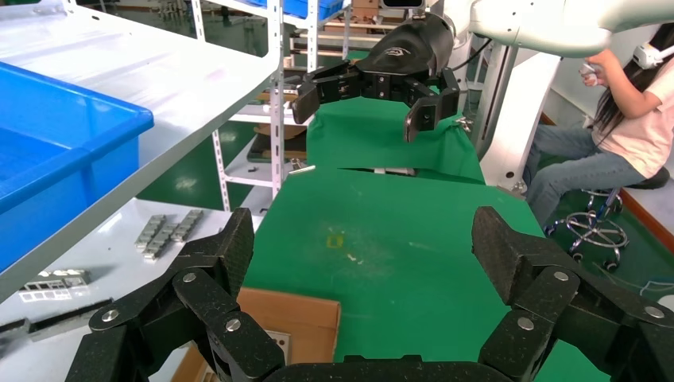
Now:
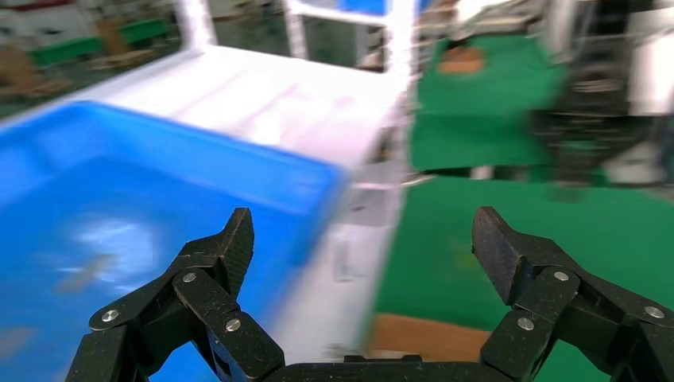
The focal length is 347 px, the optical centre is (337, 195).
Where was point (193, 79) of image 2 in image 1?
[47, 34]
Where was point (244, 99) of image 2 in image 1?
[102, 60]
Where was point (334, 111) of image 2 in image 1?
[198, 81]
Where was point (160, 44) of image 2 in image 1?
hidden
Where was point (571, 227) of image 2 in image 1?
[430, 216]
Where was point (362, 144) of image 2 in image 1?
[217, 113]
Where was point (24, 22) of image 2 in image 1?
out of view
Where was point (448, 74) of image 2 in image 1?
hidden
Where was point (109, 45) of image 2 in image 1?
out of view
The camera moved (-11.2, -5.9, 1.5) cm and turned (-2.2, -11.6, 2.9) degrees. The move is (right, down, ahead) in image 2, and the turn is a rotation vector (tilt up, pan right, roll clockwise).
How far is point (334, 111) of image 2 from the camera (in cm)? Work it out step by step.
Match in image 1: (198, 81)
Lens distortion: small
Without the rotation = (198, 81) rotated by (2.2, 11.6, -2.9) degrees = (268, 78)
Parallax in x = 268 - 334 = -66 px
Pixels from centre = 268 - 337 = -69 px
Depth = (focal length · move right - pixels from centre · move ahead) / parallax = (347 · (-11.2) - (-69) · 1.5) / (-66) = (-3886.4 - (-103.5)) / (-66) = -3782.9 / (-66) = 57.3 cm
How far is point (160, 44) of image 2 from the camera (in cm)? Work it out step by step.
Match in image 1: hidden, so can't triangulate
Depth ≈ 302.2 cm
